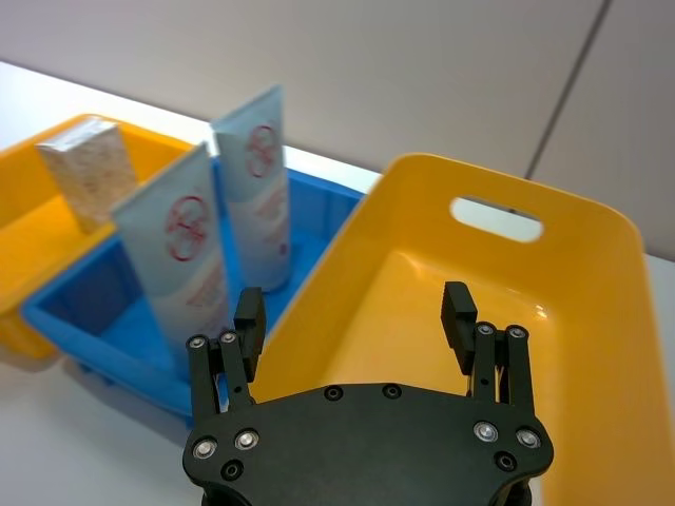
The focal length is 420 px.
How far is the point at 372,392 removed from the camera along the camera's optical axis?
122 mm

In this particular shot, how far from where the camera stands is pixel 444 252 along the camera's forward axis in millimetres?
413

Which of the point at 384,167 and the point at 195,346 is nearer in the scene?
the point at 195,346

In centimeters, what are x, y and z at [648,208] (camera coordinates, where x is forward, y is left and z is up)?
(46.2, -34.8, 4.8)

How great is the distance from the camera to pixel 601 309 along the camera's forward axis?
0.32 m

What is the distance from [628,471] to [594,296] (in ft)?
0.50

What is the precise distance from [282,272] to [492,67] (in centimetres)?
30.4

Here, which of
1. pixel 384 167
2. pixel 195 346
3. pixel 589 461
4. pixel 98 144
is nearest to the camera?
pixel 195 346

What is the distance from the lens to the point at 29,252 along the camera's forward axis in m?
0.40

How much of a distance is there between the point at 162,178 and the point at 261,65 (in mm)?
377

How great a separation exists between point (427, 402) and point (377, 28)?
1.428ft

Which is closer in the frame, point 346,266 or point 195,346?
point 195,346

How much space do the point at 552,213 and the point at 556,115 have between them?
0.16 metres

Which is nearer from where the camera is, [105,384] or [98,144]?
[105,384]

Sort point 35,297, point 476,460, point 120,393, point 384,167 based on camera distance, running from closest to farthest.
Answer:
point 476,460 < point 35,297 < point 120,393 < point 384,167

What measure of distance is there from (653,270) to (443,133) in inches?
10.89

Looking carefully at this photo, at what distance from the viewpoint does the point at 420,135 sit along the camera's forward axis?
50.6cm

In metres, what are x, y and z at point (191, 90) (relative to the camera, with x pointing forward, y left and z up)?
(0.592, 0.213, 0.232)

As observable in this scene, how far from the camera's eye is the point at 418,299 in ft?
1.29

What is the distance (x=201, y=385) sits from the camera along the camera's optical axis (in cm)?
14.0

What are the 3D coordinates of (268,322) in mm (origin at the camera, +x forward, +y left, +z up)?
(375, 64, -64)

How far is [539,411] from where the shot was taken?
0.32 metres

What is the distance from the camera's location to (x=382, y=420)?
0.12 meters
